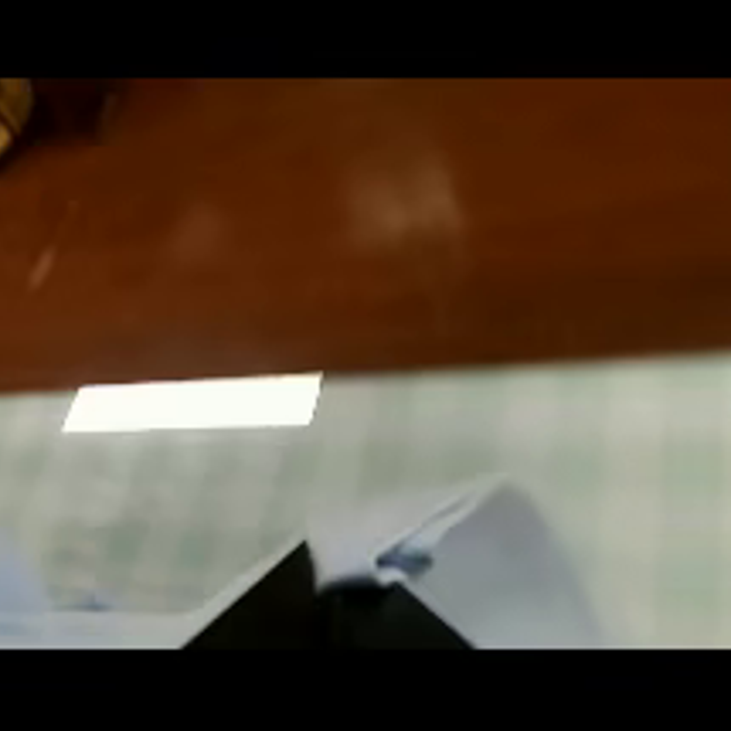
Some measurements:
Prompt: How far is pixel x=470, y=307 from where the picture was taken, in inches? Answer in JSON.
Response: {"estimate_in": 26.0}

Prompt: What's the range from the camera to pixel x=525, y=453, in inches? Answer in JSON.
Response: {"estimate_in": 23.0}

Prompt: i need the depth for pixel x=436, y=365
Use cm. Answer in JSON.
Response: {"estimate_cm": 64.4}

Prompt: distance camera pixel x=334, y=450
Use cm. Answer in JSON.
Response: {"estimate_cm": 64.4}

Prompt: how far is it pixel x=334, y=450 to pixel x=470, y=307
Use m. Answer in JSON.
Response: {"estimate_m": 0.165}

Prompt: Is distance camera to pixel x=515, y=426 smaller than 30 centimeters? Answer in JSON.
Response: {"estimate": false}

